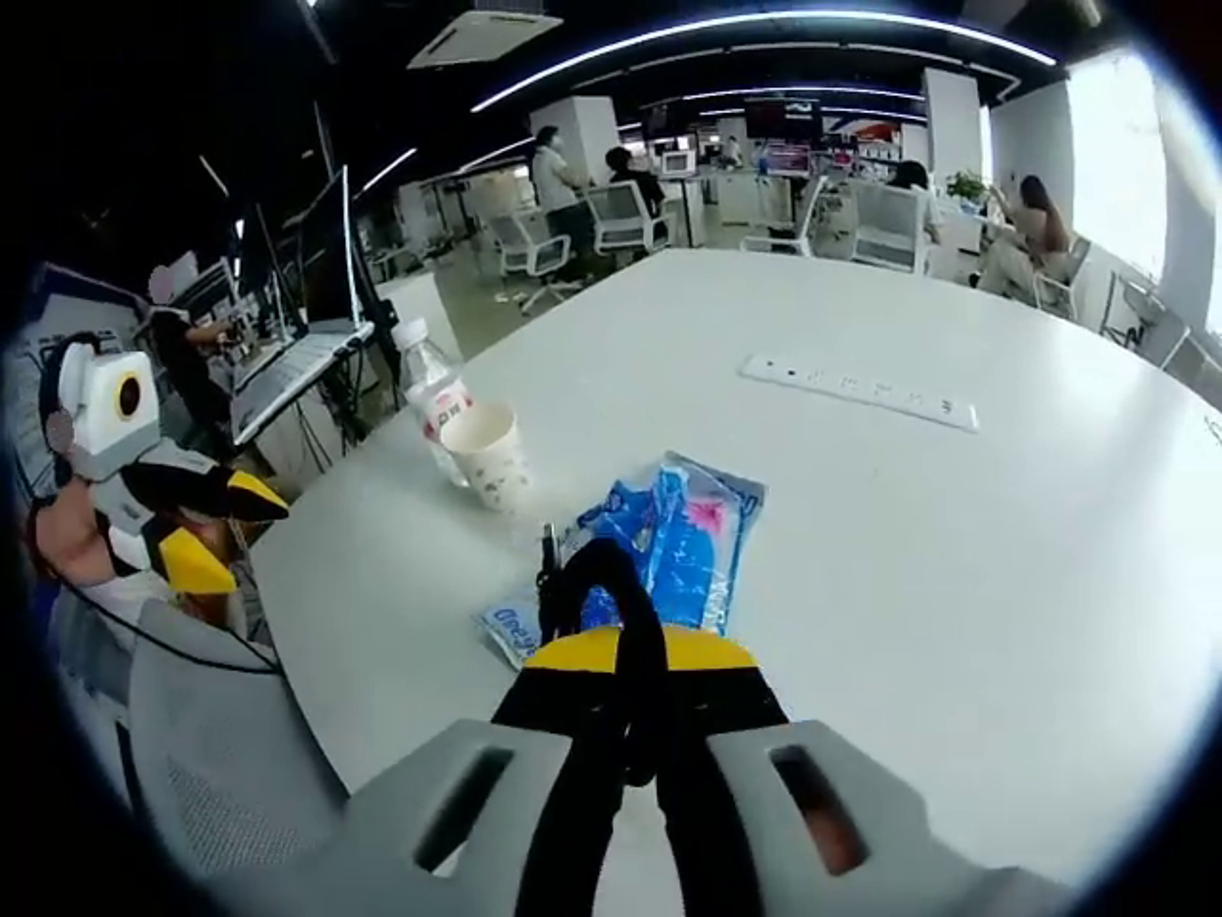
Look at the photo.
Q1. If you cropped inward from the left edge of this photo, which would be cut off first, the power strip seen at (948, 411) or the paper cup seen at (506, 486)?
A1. the paper cup

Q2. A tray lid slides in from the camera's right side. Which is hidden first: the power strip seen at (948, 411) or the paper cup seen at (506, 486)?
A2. the power strip

